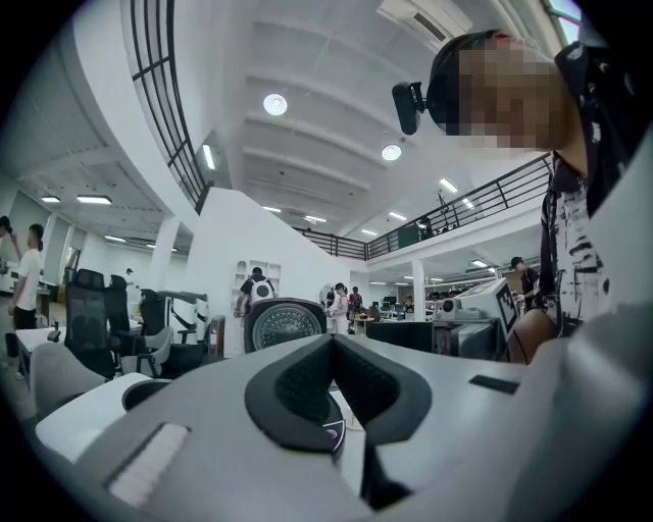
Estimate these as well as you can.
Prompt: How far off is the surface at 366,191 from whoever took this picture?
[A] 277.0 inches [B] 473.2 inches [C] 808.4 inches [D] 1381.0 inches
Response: [A]

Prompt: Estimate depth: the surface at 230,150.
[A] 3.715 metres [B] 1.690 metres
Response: [A]

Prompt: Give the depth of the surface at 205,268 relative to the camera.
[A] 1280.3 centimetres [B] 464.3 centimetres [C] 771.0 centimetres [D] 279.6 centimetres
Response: [D]

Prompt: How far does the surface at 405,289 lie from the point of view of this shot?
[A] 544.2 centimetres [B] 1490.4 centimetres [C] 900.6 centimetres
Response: [C]

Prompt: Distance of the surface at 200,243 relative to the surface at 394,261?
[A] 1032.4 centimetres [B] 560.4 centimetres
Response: [B]

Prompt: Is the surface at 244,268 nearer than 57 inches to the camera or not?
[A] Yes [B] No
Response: [B]

